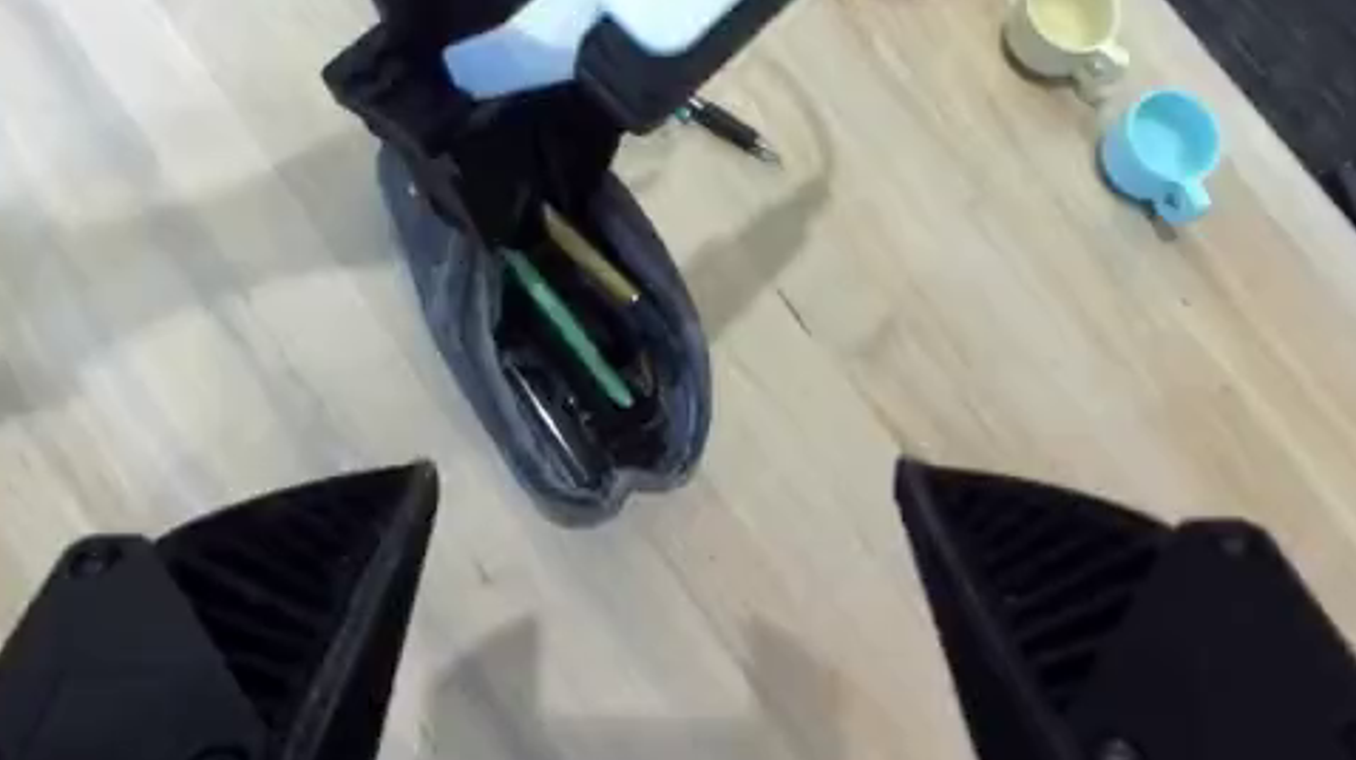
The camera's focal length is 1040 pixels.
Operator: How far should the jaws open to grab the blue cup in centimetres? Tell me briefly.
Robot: The blue cup measures 5.4 cm across.
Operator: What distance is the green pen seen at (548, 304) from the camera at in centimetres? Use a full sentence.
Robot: As far as I can tell, the green pen seen at (548, 304) is 49.6 cm from the camera.
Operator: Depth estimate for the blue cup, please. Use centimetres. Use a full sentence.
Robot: The blue cup has a depth from the camera of 58.1 cm.
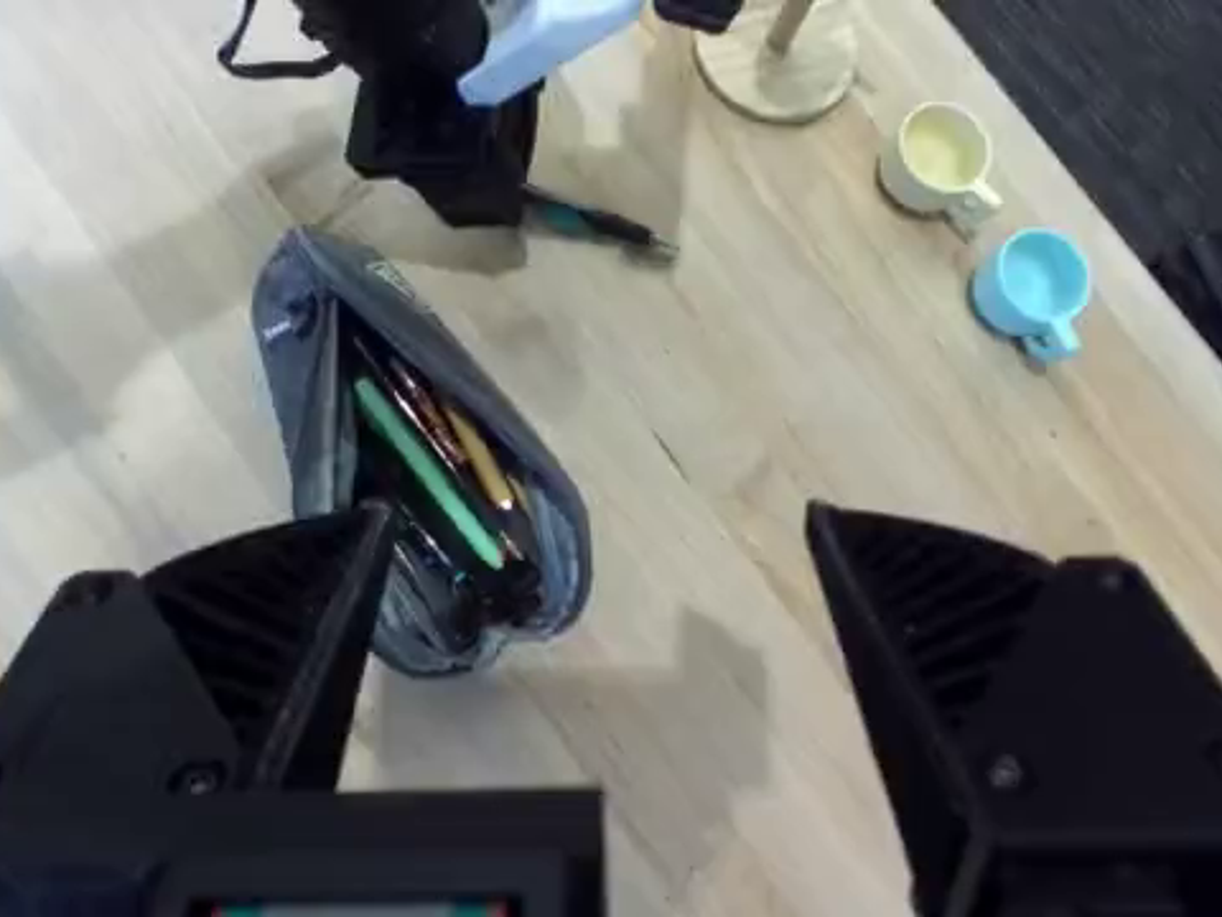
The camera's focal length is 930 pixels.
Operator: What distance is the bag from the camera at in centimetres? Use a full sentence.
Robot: As far as I can tell, the bag is 42.2 cm from the camera.
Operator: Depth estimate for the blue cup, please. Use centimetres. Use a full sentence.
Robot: The blue cup has a depth from the camera of 53.2 cm.
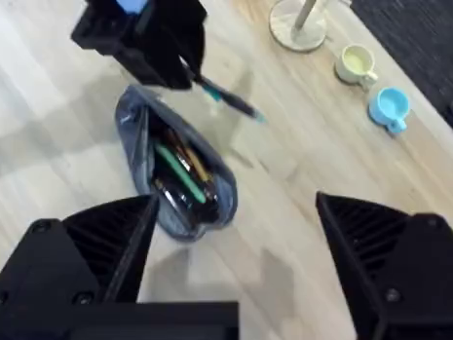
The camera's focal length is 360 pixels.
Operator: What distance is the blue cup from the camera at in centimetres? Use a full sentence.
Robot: As far as I can tell, the blue cup is 57.8 cm from the camera.
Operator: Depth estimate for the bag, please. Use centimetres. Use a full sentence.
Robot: The bag has a depth from the camera of 44.6 cm.
